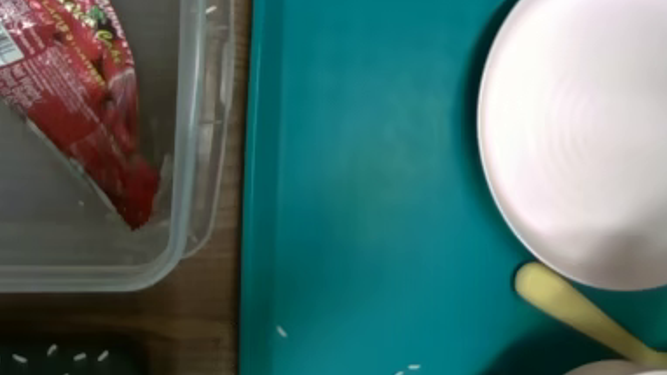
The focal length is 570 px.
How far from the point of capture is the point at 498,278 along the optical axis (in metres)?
0.312

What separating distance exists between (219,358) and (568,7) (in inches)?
10.53

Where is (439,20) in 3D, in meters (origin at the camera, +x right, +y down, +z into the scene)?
(0.057, -0.089, 0.305)

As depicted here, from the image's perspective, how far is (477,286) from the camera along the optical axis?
31.1 cm

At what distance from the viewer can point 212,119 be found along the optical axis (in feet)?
0.952

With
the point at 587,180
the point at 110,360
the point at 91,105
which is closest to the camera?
the point at 91,105

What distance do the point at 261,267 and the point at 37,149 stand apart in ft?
0.392

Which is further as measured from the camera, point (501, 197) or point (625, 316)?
point (625, 316)

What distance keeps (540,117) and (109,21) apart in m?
0.223

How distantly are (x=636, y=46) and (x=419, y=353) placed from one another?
0.214 meters

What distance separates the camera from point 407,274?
307 mm

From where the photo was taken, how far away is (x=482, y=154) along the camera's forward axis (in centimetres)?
29.4

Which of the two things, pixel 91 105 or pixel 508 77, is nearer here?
pixel 91 105

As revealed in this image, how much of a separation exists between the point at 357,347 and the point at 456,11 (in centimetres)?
19.0

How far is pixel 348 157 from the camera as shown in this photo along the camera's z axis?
0.302 metres

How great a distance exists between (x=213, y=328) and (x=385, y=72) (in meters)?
0.162

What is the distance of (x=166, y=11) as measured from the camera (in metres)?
0.287

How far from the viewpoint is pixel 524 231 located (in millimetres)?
303

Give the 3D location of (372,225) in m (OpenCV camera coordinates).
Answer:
(0.022, 0.021, 0.304)

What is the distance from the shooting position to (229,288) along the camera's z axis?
300 millimetres

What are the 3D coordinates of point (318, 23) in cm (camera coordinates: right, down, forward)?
(-0.7, -8.4, 29.8)

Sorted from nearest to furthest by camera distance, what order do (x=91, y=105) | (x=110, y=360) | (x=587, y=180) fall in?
(x=91, y=105) < (x=110, y=360) < (x=587, y=180)

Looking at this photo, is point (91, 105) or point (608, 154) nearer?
point (91, 105)
